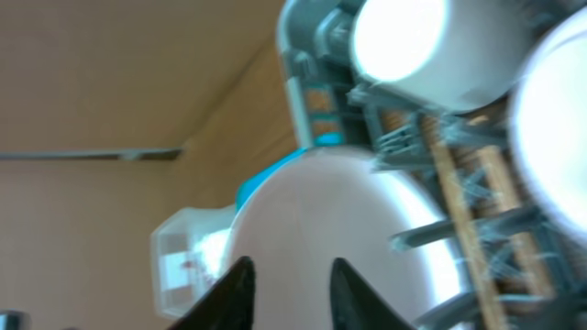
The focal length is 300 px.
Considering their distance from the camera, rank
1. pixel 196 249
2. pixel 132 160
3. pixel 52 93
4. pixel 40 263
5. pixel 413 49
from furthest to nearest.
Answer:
pixel 132 160 > pixel 40 263 > pixel 196 249 > pixel 52 93 > pixel 413 49

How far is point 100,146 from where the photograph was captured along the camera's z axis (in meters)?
0.805

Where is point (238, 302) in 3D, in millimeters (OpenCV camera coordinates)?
(-14, 37, 80)

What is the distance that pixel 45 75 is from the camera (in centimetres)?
46.3

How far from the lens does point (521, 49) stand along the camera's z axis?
0.173m

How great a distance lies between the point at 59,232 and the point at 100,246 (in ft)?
0.367

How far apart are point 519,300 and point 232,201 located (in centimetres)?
48.1

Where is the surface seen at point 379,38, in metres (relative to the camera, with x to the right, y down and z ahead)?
(0.049, -0.070, 0.164)

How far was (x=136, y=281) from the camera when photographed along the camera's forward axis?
35.32 inches

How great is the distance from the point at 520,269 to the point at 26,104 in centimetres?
74.1

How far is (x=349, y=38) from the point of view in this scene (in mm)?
304

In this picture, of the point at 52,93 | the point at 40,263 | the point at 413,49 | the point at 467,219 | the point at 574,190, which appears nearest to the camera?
the point at 574,190

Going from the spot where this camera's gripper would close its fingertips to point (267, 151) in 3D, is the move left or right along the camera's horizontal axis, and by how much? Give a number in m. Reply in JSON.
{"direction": "left", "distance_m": 0.038}

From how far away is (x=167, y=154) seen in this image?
3.441ft

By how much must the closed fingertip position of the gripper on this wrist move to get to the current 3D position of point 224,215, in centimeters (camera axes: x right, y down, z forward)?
(-12.0, 5.9, 44.1)

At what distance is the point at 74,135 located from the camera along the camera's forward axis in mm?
705

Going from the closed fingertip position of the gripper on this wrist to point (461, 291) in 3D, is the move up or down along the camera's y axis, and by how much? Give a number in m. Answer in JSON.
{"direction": "down", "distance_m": 0.062}

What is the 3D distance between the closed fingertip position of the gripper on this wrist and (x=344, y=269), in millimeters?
21

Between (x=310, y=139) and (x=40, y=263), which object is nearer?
(x=310, y=139)

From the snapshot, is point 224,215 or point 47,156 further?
point 47,156

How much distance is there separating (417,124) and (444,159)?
0.043 m

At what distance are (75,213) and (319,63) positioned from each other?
0.920 metres

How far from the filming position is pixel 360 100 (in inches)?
8.73

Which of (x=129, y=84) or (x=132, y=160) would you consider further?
(x=132, y=160)

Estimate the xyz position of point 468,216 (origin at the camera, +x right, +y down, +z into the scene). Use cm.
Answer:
(13.2, 3.9, 22.0)

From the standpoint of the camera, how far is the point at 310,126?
251mm

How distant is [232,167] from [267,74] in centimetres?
20.2
